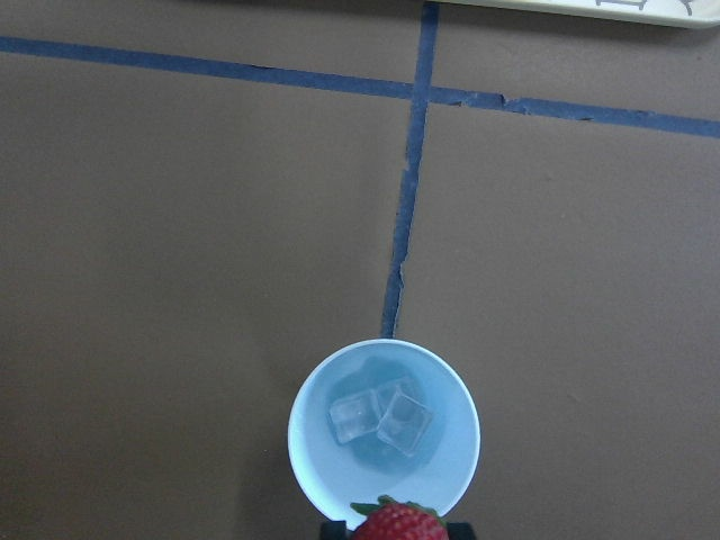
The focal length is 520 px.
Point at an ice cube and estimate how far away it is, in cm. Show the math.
Position in the image: (403, 424)
Opposite edges: (392, 444), (416, 402)
Apparent size = sqrt((416 - 392)^2 + (444 - 402)^2) = 48 px
True size: about 2.5 cm
Depth = focal length * true size / apparent size = 520 * 2.5 / 48 = 27.1 cm
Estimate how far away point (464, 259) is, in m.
0.300
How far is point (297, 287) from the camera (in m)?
0.301
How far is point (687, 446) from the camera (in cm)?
28.8
